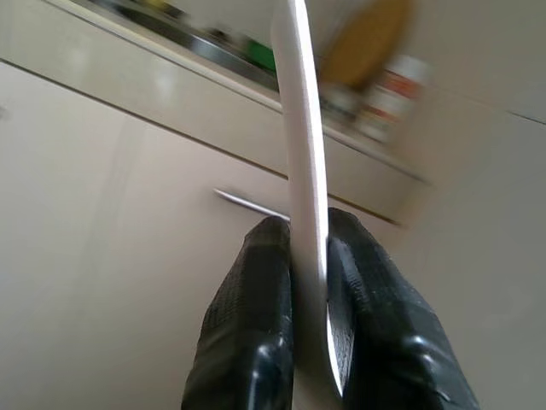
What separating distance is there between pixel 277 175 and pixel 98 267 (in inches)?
12.20

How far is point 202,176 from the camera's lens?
0.485m

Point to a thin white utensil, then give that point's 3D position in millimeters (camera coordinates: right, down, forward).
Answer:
(302,128), at (6, -14, 68)

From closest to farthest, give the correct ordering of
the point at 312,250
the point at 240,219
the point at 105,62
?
the point at 312,250, the point at 105,62, the point at 240,219

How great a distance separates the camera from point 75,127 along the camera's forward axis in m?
0.430

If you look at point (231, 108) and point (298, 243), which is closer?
point (298, 243)

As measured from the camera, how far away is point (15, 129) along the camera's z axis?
0.420 m

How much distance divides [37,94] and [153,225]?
217mm

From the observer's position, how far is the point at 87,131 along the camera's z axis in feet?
1.426

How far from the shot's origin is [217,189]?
497 mm

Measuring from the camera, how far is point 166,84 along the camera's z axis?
42.3 cm

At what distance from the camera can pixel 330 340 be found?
6.8 cm

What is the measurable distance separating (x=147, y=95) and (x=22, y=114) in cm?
14.7

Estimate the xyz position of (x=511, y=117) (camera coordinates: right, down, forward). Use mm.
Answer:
(277, -97, 400)

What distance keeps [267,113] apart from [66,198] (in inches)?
11.68

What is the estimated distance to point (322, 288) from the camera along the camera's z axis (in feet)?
0.226

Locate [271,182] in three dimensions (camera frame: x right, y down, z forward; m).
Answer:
(-0.001, -0.027, 0.503)

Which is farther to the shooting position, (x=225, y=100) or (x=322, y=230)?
(x=225, y=100)
